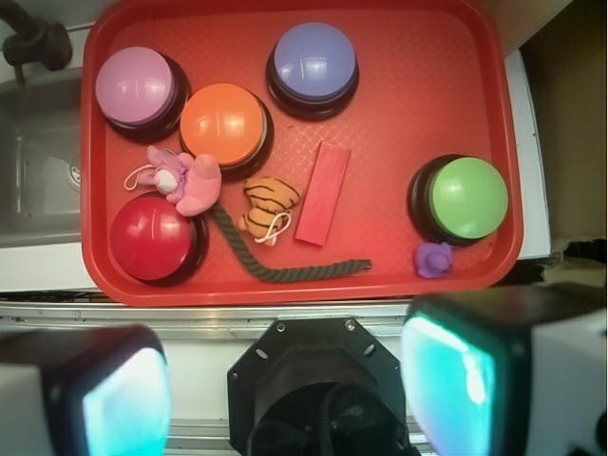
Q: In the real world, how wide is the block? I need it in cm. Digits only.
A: 2.7
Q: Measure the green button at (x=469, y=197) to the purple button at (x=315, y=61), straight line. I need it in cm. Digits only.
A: 17.3
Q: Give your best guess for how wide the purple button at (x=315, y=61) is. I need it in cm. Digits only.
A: 7.0
